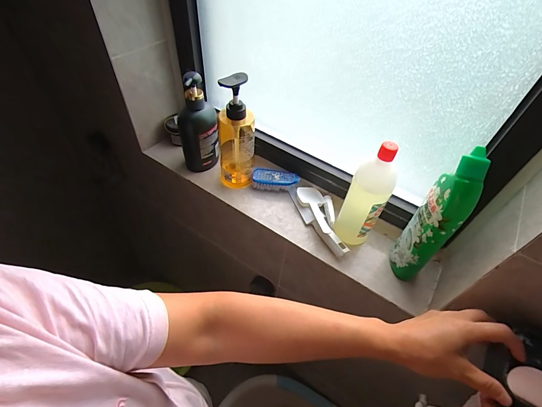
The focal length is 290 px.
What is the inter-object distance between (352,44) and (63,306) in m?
0.455

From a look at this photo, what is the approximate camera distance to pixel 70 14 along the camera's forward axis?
1.624 ft

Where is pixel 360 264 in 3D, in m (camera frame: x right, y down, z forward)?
(0.158, 0.107, 0.519)

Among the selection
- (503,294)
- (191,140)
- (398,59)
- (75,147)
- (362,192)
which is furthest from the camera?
(75,147)

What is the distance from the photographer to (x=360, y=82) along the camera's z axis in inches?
17.71

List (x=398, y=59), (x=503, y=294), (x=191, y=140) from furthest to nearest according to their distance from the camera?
1. (x=191, y=140)
2. (x=398, y=59)
3. (x=503, y=294)

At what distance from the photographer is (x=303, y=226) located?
0.564 m

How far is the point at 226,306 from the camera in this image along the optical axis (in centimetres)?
30.7

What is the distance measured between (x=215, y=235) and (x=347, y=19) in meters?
0.516

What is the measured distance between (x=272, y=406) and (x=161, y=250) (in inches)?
26.57

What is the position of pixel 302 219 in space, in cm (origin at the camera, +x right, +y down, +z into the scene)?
(6.2, 3.2, 57.6)

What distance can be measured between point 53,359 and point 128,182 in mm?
667

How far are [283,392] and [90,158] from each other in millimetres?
952

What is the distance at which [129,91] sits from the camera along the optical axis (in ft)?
1.976

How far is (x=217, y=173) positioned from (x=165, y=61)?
0.241 metres

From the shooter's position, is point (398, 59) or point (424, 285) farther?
point (424, 285)

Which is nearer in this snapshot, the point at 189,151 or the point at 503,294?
the point at 503,294

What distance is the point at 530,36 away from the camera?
31.5 cm

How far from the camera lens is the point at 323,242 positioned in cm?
53.8

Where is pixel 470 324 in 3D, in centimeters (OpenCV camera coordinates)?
(21.3, 13.0, 31.5)

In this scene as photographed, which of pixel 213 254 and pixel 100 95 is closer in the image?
pixel 100 95

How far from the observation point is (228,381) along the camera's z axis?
101.1 centimetres

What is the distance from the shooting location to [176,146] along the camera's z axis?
2.230 ft
